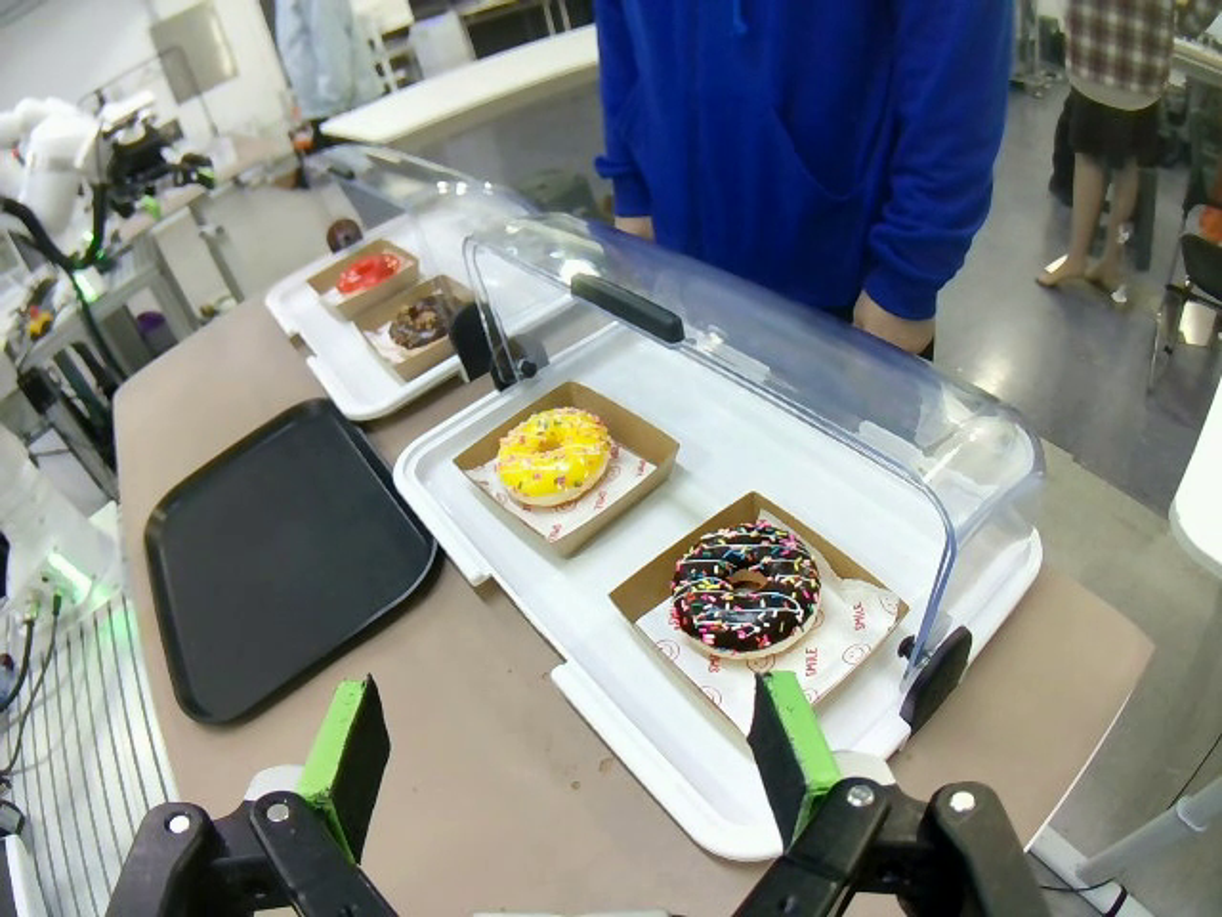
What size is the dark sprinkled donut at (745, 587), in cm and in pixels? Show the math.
Real size ≈ 9.3 cm
Opposite edges: (673, 589), (820, 589)
Apparent size = 820 − 673 = 147 px
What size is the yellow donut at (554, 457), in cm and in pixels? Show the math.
Real size ≈ 9.1 cm
Opposite edges: (506, 488), (601, 424)
Apparent size = √((601 − 506)² + (488 − 424)²) = 115 px
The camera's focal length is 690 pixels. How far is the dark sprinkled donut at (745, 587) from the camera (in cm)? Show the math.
Distance = focal length × real size ÷ apparent size = 690 × 9.3 ÷ 147 = 43.7 cm
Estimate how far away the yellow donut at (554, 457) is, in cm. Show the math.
Distance = focal length × real size ÷ apparent size = 690 × 9.1 ÷ 115 = 54.6 cm
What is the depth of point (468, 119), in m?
1.444
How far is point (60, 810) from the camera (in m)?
0.538
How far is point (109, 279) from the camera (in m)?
1.550
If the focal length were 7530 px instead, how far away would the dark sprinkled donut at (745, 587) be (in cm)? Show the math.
Distance = focal length × real size ÷ apparent size = 7530 × 9.3 ÷ 147 = 476.4 cm
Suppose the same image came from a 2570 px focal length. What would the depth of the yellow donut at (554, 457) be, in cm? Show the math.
Distance = focal length × real size ÷ apparent size = 2570 × 9.1 ÷ 115 = 203.4 cm
